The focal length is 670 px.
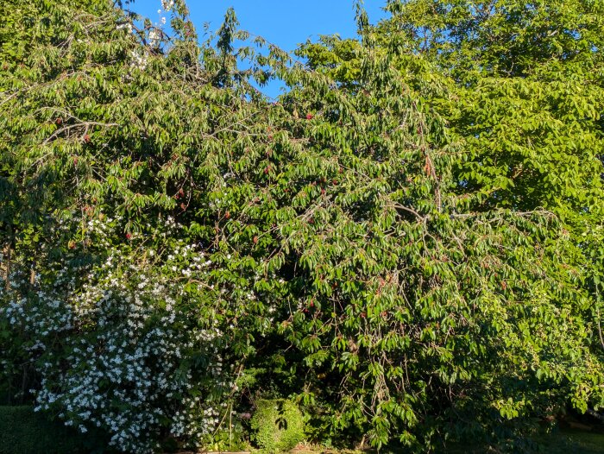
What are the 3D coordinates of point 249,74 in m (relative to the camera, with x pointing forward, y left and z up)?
(10.23, 0.80, 2.34)

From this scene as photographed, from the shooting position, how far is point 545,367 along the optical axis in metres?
7.75

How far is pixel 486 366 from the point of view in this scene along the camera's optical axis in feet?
28.0

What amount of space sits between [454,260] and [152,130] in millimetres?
4074

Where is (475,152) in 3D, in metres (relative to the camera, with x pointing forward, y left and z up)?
(11.00, -2.86, 1.23)

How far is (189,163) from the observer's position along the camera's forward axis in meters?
9.17

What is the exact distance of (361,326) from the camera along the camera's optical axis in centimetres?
817

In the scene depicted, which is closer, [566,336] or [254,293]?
[566,336]

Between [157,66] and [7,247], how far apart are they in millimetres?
3670

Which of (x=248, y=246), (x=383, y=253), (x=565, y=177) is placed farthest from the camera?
(x=565, y=177)

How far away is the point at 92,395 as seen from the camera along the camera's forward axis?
332 inches

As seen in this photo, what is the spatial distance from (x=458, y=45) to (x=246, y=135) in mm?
8734

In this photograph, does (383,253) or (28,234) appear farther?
(28,234)

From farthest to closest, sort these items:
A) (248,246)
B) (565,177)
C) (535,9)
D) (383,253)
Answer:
(535,9), (565,177), (248,246), (383,253)

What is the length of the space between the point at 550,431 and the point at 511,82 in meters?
5.93

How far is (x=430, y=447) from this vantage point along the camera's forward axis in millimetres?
9414

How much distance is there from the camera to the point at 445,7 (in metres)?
16.2

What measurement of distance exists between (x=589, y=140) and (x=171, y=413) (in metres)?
8.41

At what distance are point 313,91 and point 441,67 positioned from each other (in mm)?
6500

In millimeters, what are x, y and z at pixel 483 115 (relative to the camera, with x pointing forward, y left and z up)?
(11250, -3067, 1887)

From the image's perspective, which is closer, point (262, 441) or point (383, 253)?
point (383, 253)

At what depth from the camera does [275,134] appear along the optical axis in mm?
8695

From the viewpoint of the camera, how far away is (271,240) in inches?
339
